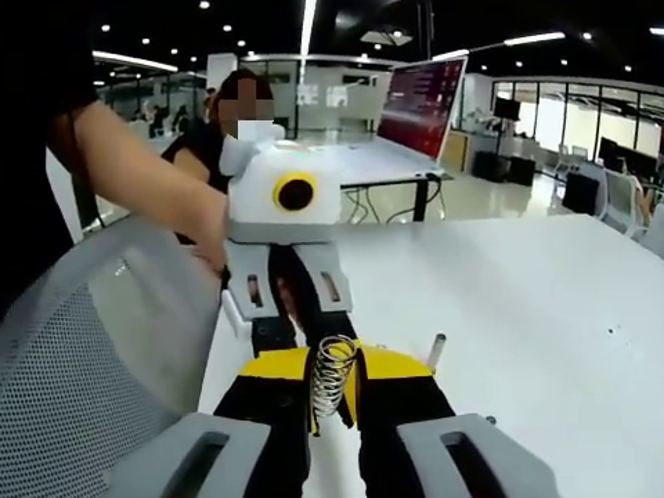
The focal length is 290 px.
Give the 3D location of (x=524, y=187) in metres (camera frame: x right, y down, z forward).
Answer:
(3.436, -1.006, 4.311)

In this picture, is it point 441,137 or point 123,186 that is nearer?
point 123,186

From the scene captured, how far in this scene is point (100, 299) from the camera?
0.210m

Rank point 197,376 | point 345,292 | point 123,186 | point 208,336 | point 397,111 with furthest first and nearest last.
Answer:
point 397,111
point 208,336
point 197,376
point 123,186
point 345,292

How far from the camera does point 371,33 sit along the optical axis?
4320 millimetres

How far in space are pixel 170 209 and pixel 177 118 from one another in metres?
5.470

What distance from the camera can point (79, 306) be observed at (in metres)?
0.183

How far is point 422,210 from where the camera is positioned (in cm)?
78.8

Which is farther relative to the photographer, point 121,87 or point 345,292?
point 121,87

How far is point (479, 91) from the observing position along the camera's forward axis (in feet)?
16.146

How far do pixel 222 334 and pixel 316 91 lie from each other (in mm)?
5594

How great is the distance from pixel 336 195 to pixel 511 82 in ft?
21.866

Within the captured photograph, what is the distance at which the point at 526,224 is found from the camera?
717 millimetres

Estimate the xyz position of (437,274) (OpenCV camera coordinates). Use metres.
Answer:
(0.185, 0.047, 0.492)

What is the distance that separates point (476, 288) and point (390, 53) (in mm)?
5724

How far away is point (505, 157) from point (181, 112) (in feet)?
19.449

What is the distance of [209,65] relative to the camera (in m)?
4.341

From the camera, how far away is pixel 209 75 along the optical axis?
440.0 cm

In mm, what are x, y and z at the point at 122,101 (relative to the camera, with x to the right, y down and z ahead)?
(-4191, -2828, 4181)

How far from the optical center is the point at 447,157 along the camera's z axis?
15.589 feet

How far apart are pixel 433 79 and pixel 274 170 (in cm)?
55.0

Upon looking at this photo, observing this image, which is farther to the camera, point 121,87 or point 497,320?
point 121,87

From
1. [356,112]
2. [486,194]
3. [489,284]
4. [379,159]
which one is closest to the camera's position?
[489,284]
